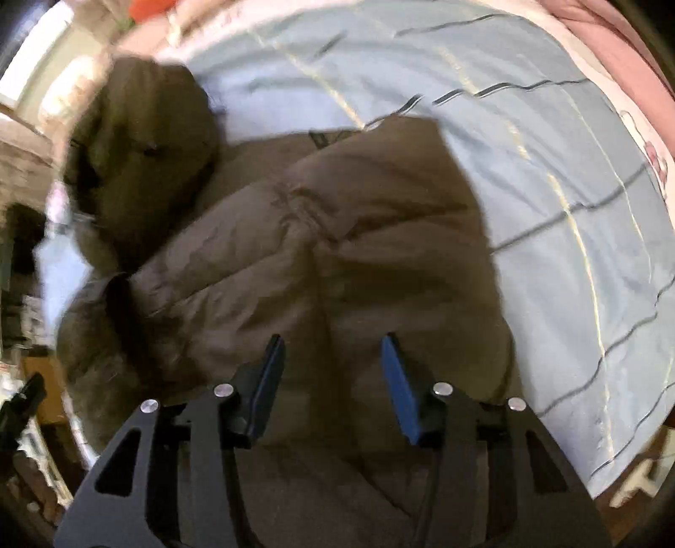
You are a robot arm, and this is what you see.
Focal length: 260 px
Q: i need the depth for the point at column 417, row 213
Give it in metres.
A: 0.149
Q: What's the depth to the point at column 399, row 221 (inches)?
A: 6.0
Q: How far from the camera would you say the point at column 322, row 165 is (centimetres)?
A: 16.5
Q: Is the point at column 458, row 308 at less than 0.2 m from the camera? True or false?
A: True
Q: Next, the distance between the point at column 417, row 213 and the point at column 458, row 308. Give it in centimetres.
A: 6.4
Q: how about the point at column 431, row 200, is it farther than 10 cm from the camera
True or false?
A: True
